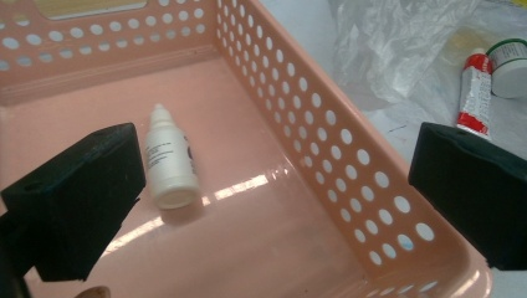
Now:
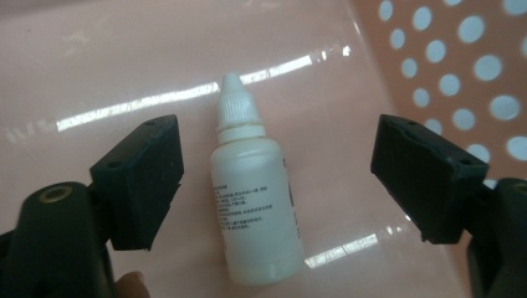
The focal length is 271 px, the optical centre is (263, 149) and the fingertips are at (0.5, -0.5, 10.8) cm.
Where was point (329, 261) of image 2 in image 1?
[220, 198]
